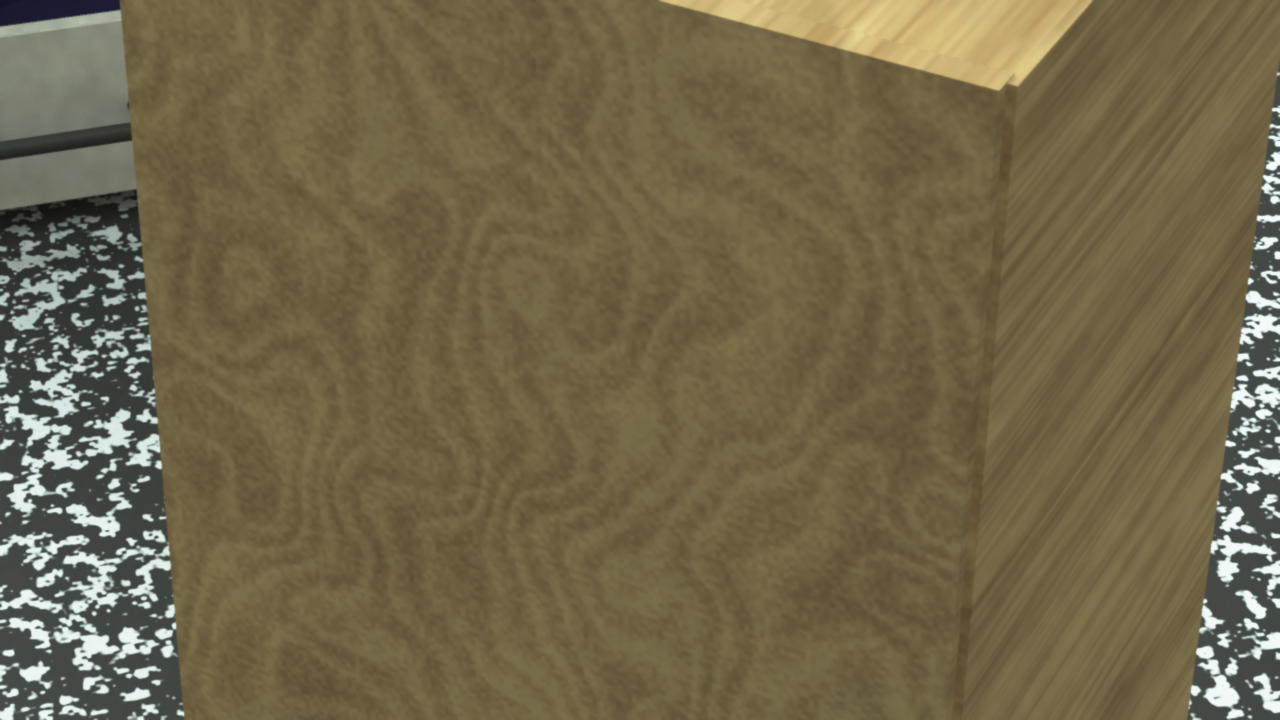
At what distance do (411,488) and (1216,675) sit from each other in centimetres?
63.6

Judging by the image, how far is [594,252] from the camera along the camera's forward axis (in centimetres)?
106.5

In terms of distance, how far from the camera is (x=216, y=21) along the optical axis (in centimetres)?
109.3

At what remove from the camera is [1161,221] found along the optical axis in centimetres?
115.3

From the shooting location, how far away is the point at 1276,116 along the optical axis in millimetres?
2121

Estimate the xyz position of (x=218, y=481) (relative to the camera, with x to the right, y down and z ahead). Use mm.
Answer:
(-155, 45, 1210)

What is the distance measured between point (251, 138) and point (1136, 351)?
32.2 centimetres

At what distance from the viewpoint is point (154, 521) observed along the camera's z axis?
1760mm

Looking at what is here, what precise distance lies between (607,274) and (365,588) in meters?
0.196

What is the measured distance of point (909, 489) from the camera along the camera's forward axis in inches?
41.45

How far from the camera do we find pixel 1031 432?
1079 millimetres

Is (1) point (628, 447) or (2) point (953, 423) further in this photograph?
(1) point (628, 447)

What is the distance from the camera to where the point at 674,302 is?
1.060 m

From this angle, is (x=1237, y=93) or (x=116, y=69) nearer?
(x=1237, y=93)

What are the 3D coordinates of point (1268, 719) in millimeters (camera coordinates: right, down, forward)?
(312, 179, 1638)

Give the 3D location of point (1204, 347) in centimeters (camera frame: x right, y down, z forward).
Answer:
(21.7, -0.5, 126.5)

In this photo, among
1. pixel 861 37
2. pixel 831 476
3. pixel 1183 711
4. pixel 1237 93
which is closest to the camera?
pixel 861 37

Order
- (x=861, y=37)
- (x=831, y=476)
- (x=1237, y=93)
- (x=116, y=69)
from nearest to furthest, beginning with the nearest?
(x=861, y=37), (x=831, y=476), (x=1237, y=93), (x=116, y=69)

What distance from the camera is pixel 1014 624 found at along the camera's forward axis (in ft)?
3.700

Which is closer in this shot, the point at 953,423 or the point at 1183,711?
the point at 953,423

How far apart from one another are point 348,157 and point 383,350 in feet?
0.247

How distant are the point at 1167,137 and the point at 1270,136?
3.275 feet

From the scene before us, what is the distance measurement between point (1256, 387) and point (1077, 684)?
674 mm
